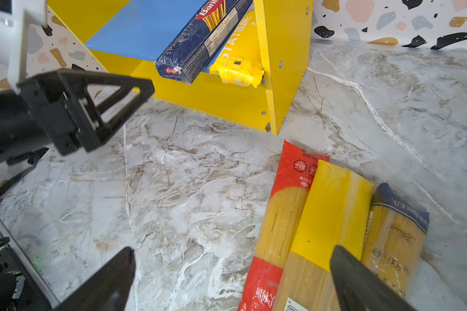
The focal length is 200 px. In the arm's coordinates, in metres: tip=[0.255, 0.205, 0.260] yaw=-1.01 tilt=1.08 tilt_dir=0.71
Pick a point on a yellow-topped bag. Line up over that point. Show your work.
Yellow-topped bag: at (328, 207)
Going straight down, the gripper lands at: (273, 274)
Error right in the picture ≈ 0.087 m
Error up in the picture ≈ 0.074 m
Picture right, in the arm's axes = (cos(yaw), sin(yaw)) = (cos(-1.01), sin(-1.01)) = (0.532, -0.847)
Picture up, in the arm's axes = (-sin(yaw), cos(yaw)) = (0.847, 0.532)
Move = error right × picture right + error up × picture up = 0.087 × (0.532, -0.847) + 0.074 × (0.847, 0.532) = (0.109, -0.034) m
New position = tip + move = (0.255, 0.205) + (0.109, -0.034) = (0.364, 0.171) m
Length of the move = √(0.109² + (-0.034)²) = 0.114 m
Lined up already (within 0.02 m)? 0.114 ≥ 0.02, so no
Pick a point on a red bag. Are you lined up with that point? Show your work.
Red bag: at (285, 201)
Going straight down, the gripper lands at: (273, 274)
Error right in the picture ≈ 0.029 m
Error up in the picture ≈ 0.090 m
Picture right, in the arm's axes = (cos(yaw), sin(yaw)) = (cos(-1.01), sin(-1.01)) = (0.532, -0.847)
Picture up, in the arm's axes = (-sin(yaw), cos(yaw)) = (0.847, 0.532)
Move = error right × picture right + error up × picture up = 0.029 × (0.532, -0.847) + 0.090 × (0.847, 0.532) = (0.092, 0.023) m
New position = tip + move = (0.255, 0.205) + (0.092, 0.023) = (0.347, 0.228) m
Length of the move = √(0.092² + 0.023²) = 0.095 m
Lined up (within 0.02 m)? 0.095 ≥ 0.02, so no
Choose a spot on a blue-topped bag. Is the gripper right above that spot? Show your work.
Blue-topped bag: at (393, 231)
Going straight down, the gripper lands at: (273, 274)
Error right in the picture ≈ 0.156 m
Error up in the picture ≈ 0.041 m
Picture right, in the arm's axes = (cos(yaw), sin(yaw)) = (cos(-1.01), sin(-1.01)) = (0.532, -0.847)
Picture up, in the arm's axes = (-sin(yaw), cos(yaw)) = (0.847, 0.532)
Move = error right × picture right + error up × picture up = 0.156 × (0.532, -0.847) + 0.041 × (0.847, 0.532) = (0.118, -0.110) m
New position = tip + move = (0.255, 0.205) + (0.118, -0.110) = (0.373, 0.095) m
Length of the move = √(0.118² + (-0.110)²) = 0.161 m
Lined up (within 0.02 m)? 0.161 ≥ 0.02, so no
